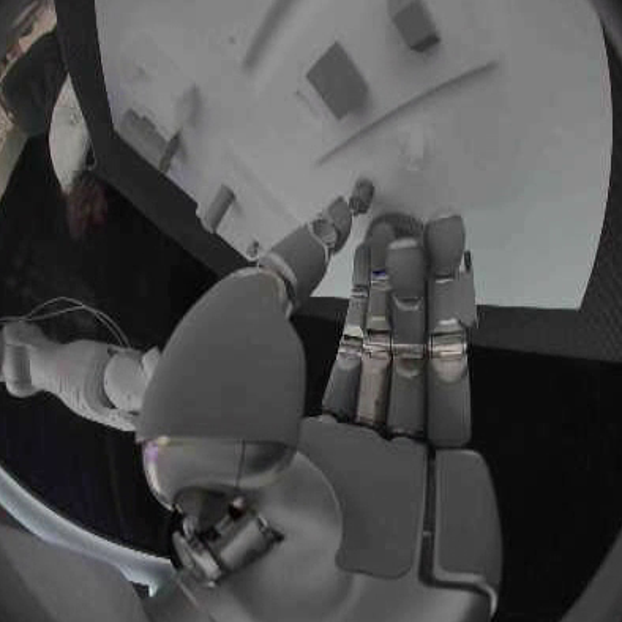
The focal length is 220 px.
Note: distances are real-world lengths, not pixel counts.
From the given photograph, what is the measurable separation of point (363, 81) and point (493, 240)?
111 mm

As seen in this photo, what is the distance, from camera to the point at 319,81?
0.217 feet

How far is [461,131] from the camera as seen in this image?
7.3 centimetres

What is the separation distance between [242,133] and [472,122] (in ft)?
0.471

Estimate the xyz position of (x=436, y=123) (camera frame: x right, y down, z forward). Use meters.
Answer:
(0.060, -0.071, 0.078)

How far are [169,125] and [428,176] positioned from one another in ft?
0.679

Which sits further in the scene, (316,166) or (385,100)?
(316,166)

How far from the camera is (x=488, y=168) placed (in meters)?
0.078

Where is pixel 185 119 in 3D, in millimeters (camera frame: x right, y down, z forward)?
(-104, -125, 133)

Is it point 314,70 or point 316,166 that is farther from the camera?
point 316,166

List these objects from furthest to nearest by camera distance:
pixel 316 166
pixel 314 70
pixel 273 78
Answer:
1. pixel 316 166
2. pixel 273 78
3. pixel 314 70

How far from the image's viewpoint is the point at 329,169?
13.3 centimetres

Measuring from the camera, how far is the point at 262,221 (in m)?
0.211

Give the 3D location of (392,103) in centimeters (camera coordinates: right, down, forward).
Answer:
(3.7, -7.4, 7.6)

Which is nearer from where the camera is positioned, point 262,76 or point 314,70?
point 314,70

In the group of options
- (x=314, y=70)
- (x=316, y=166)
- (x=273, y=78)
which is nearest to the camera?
(x=314, y=70)

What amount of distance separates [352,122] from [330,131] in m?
0.016

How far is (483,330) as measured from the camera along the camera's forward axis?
0.618ft

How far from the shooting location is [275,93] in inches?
3.84

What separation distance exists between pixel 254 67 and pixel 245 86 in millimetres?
15

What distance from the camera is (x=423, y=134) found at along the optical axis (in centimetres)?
8.6

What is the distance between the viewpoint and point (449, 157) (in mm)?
88

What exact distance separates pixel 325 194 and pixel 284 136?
0.156 feet
